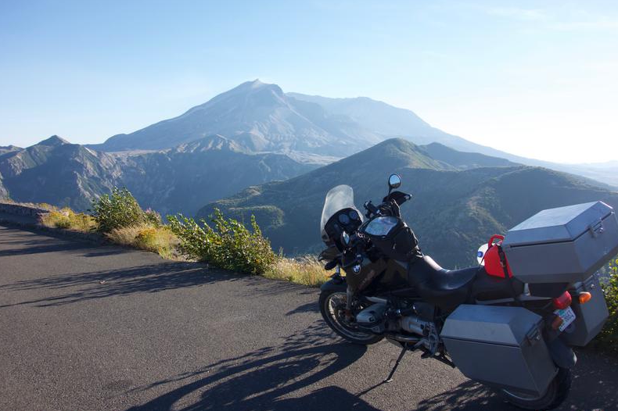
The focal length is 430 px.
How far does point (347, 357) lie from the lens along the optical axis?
4243 mm

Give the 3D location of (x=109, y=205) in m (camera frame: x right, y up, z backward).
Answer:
(-5.52, 0.01, -11.94)

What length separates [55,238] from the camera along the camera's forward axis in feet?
40.6

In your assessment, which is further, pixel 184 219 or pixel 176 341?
pixel 184 219

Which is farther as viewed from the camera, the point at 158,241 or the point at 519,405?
the point at 158,241

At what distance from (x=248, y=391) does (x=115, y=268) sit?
19.0 ft

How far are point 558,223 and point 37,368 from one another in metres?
4.74

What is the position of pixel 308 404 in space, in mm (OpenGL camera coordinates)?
(-3, -1606, -3472)

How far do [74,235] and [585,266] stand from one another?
1288 centimetres

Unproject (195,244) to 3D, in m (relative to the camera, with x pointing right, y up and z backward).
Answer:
(-2.37, -0.81, -9.03)

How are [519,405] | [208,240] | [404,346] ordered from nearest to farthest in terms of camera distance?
[519,405], [404,346], [208,240]

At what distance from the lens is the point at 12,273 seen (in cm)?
821

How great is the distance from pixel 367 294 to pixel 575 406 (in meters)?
1.79

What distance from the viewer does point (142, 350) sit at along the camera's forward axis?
15.1 feet

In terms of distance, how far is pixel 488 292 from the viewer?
3.11 metres

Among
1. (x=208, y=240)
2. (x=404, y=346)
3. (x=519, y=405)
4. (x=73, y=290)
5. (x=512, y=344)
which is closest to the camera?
(x=512, y=344)

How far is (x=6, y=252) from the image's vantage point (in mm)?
10267

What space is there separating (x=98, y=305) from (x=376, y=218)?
4.43 m

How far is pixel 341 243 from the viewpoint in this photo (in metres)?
4.17

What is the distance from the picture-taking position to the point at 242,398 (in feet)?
11.9

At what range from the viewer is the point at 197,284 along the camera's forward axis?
23.2ft

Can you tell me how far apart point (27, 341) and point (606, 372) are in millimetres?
5852

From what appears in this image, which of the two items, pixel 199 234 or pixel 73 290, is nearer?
pixel 73 290
